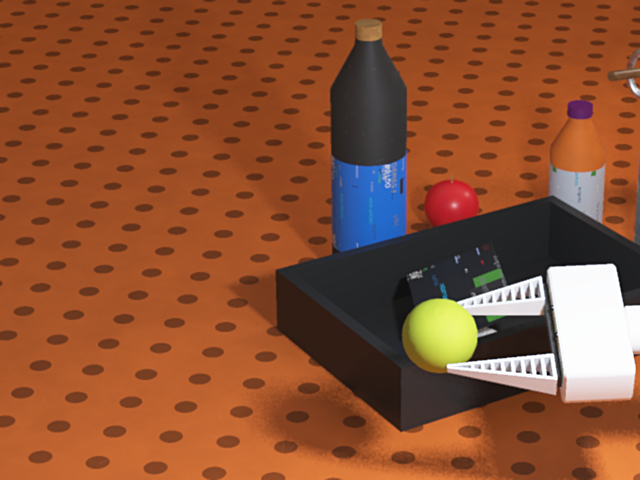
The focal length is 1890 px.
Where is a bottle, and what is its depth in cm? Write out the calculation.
Position in the image: (368, 144)
Opposite edges: (368, 19), (368, 244)
Apparent size = 244 - 19 = 225 px
Physical size ~ 26.2 cm
Depth = focal length * physical size / apparent size = 1890 * 26.2 / 225 = 220.1 cm
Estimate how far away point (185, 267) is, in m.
2.273
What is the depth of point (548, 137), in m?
2.624
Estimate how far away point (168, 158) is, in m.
2.575
